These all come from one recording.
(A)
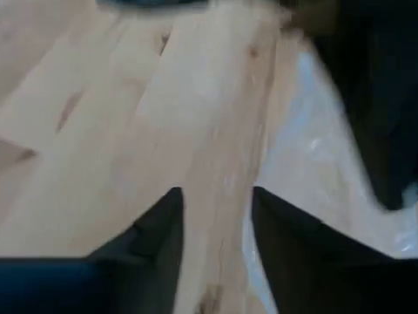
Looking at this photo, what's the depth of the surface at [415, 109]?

90 millimeters

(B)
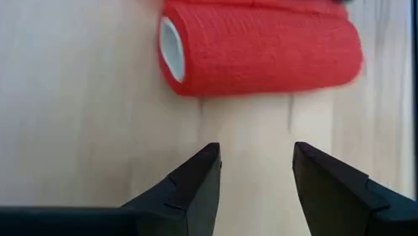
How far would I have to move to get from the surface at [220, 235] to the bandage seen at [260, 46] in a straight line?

82 millimeters

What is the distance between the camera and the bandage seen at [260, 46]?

105 millimeters

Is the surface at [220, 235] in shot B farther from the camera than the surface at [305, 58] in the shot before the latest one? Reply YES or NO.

NO

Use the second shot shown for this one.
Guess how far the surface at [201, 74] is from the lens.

97 millimeters

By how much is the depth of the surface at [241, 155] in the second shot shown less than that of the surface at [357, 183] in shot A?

189 millimeters

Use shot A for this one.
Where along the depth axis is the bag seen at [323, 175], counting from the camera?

300 millimeters

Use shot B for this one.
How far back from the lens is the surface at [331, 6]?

135 millimeters

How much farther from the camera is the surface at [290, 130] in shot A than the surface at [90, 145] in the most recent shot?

213 millimeters

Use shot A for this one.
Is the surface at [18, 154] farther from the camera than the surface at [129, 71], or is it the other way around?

The surface at [129, 71]

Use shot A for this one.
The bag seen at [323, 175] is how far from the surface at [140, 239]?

271 millimeters

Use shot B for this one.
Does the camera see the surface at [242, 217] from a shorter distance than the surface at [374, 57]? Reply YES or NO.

YES

